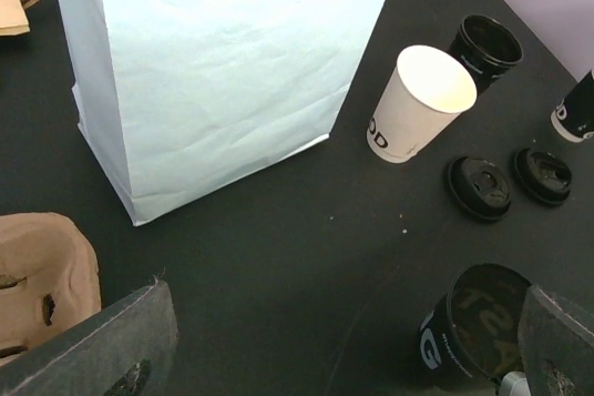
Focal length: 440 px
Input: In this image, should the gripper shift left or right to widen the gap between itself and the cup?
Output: Left
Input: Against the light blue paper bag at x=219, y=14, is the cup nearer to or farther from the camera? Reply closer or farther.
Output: Farther
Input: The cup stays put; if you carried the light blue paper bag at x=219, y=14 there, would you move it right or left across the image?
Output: Right
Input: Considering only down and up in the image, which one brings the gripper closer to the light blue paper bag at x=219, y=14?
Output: Up
